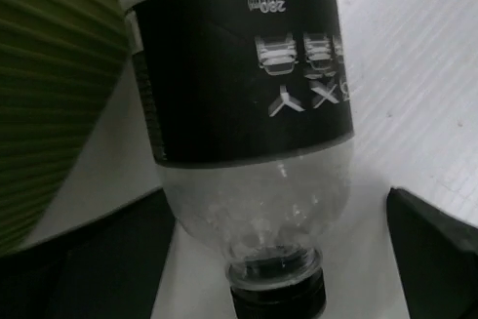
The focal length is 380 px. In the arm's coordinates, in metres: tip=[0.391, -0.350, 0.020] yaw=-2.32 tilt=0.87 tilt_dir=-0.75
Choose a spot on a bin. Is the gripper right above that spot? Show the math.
Bin: pixel (28, 60)
Where the gripper would land: (279, 195)
Error right in the picture ≈ -0.061 m
Error up in the picture ≈ 0.042 m
Picture right, in the arm's axes = (cos(yaw), sin(yaw)) = (cos(-2.32), sin(-2.32)) = (-0.681, -0.732)
Picture up, in the arm's axes = (-sin(yaw), cos(yaw)) = (0.732, -0.681)
Move = error right * picture right + error up * picture up = -0.061 * (-0.681, -0.732) + 0.042 * (0.732, -0.681) = (0.072, 0.016) m
Target = tip + move = (0.391, -0.350) + (0.072, 0.016) = (0.463, -0.334) m
Distance to move = sqrt(0.072^2 + 0.016^2) = 0.074 m
Lined up (within 0.02 m)? 0.074 >= 0.02, so no
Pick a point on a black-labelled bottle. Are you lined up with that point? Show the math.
Black-labelled bottle: pixel (243, 80)
Where the gripper would land: (279, 195)
Error right in the picture ≈ -0.005 m
Error up in the picture ≈ 0.035 m
Picture right, in the arm's axes = (cos(yaw), sin(yaw)) = (cos(-2.32), sin(-2.32)) = (-0.681, -0.732)
Picture up, in the arm's axes = (-sin(yaw), cos(yaw)) = (0.732, -0.681)
Move = error right * picture right + error up * picture up = -0.005 * (-0.681, -0.732) + 0.035 * (0.732, -0.681) = (0.029, -0.020) m
Target = tip + move = (0.391, -0.350) + (0.029, -0.020) = (0.420, -0.370) m
Distance to move = sqrt(0.029^2 + (-0.020)^2) = 0.035 m
Lined up (within 0.02 m)? 0.035 >= 0.02, so no
